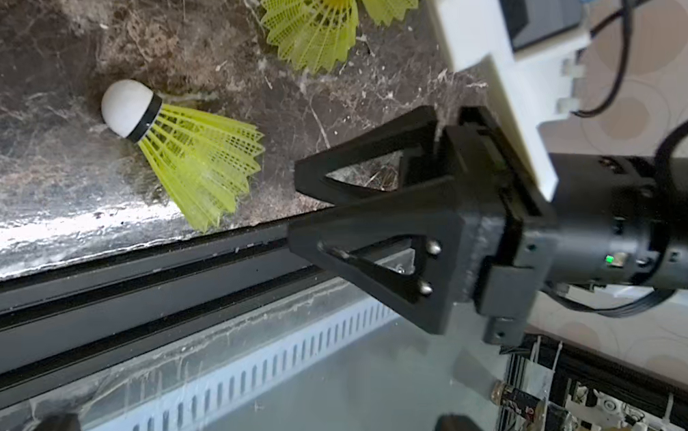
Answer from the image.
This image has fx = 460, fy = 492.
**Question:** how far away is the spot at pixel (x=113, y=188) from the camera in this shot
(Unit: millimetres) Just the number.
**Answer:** 227

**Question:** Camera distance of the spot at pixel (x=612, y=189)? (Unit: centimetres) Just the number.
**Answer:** 23.0

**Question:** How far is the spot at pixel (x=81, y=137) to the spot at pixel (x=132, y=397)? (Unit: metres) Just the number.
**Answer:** 0.148

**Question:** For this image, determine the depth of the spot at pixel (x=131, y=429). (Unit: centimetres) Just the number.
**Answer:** 27.1

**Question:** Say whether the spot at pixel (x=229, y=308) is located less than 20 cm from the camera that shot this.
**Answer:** No.

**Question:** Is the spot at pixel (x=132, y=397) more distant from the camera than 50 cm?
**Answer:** No.

